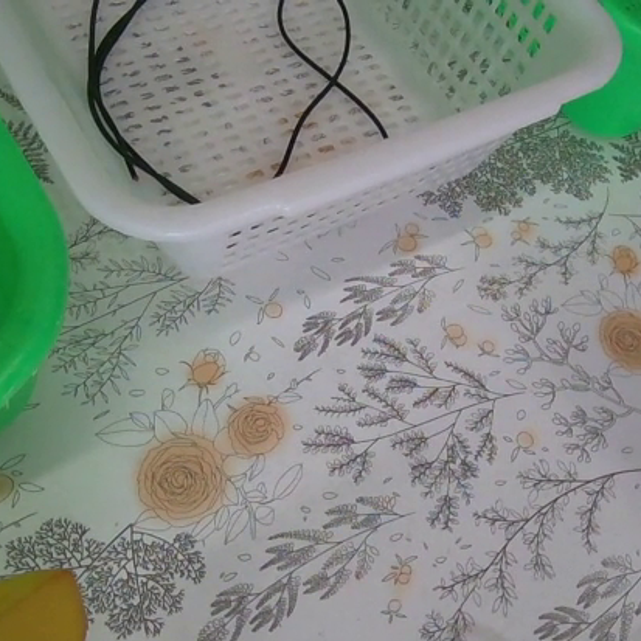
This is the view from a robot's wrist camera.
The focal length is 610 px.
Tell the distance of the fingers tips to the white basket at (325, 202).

That's about 6.6 in.

